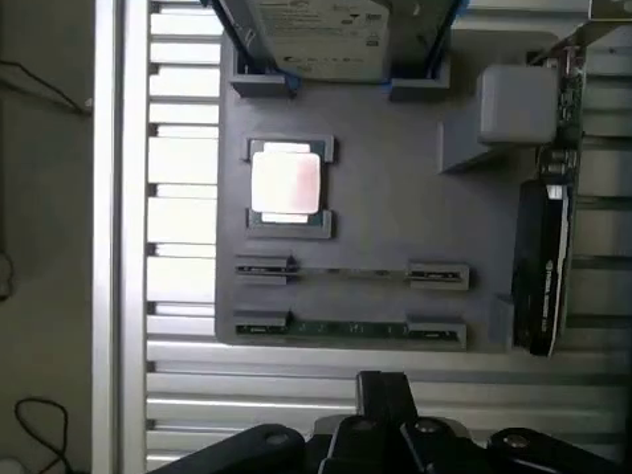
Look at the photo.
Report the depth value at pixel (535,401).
Around 33.8 cm.
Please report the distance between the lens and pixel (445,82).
I'd estimate 29.1 cm.
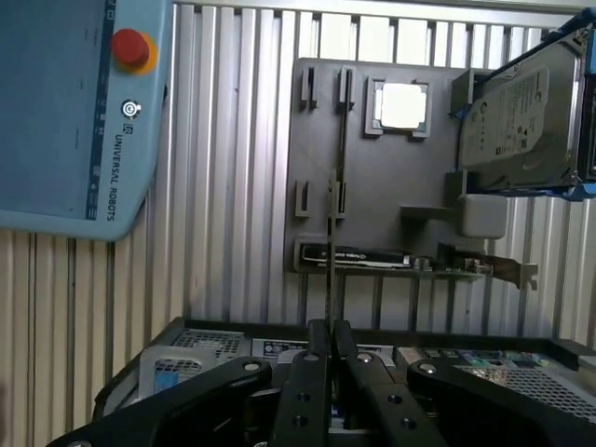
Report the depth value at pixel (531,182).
Around 26.4 cm.
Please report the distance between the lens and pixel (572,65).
I'd estimate 23.1 cm.
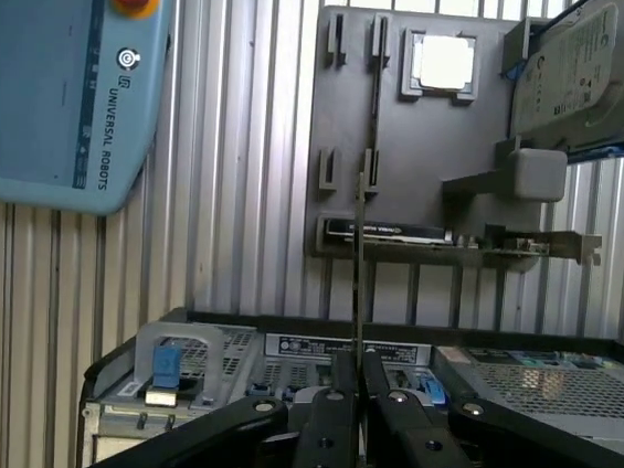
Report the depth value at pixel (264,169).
Around 38.4 cm.
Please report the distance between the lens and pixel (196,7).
I'd estimate 37.8 cm.
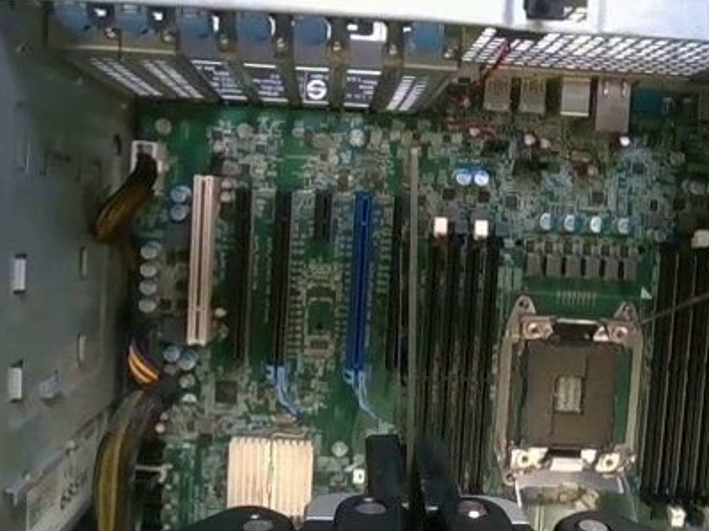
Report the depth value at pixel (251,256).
Around 36.3 cm.
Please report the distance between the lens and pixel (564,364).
I'd estimate 37.5 cm.
